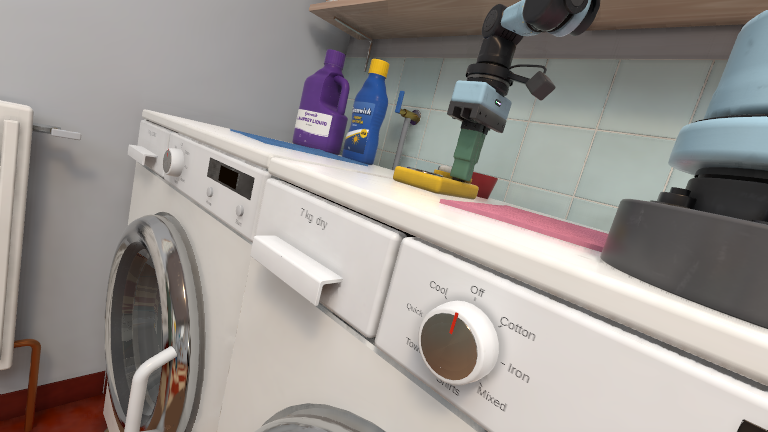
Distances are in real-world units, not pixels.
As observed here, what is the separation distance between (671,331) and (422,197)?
24.8 cm

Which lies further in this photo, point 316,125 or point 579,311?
point 316,125

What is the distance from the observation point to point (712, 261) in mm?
175

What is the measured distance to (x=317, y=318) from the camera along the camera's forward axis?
1.153 ft

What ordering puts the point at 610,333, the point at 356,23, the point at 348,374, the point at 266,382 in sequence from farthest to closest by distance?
the point at 356,23
the point at 266,382
the point at 348,374
the point at 610,333

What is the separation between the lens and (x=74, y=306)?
3.087ft

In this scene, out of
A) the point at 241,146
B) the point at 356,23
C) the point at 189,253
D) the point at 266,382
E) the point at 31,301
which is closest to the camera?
the point at 266,382

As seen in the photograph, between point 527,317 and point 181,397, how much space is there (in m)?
0.568

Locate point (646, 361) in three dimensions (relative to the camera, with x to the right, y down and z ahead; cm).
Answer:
(13.0, 7.2, 17.6)

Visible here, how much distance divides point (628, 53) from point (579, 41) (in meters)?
0.107

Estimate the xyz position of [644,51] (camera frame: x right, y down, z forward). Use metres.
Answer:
(0.528, -0.333, 0.718)

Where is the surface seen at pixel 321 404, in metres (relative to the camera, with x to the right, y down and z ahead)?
(-0.061, 0.183, 0.343)

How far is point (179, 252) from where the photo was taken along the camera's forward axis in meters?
0.600

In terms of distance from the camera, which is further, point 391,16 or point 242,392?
point 391,16

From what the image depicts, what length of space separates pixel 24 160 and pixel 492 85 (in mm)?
929

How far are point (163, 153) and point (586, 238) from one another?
2.496 feet

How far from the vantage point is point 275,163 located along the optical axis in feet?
1.346

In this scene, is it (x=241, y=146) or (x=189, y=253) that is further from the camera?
(x=189, y=253)

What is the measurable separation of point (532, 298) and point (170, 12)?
3.598ft

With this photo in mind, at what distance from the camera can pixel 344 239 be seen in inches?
12.78

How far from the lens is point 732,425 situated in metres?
0.155

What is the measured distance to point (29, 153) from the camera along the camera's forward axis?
2.421ft

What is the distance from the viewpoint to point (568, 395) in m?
0.198
